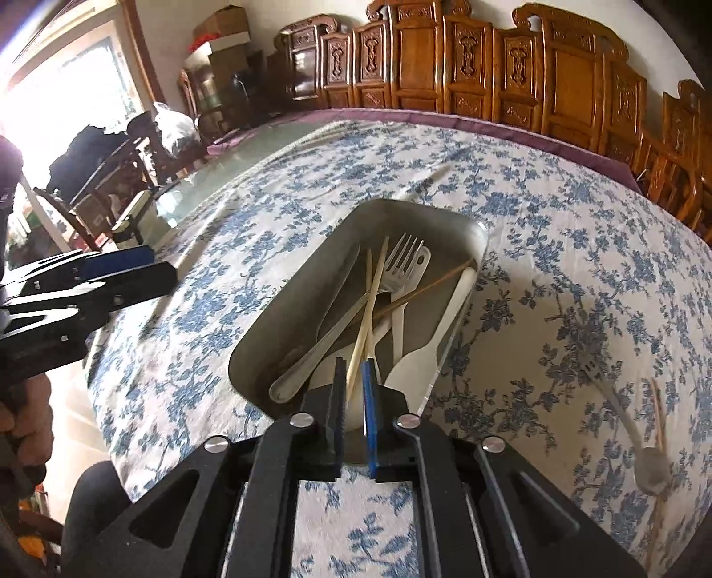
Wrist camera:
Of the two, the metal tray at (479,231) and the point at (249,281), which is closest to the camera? the metal tray at (479,231)
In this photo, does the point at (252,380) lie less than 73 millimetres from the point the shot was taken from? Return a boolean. false
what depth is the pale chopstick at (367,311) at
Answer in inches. 8.2 inches
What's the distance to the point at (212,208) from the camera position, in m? 0.425 metres
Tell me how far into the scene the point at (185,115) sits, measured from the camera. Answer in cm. 122.5 centimetres
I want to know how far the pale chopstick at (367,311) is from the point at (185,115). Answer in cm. 193.4 centimetres
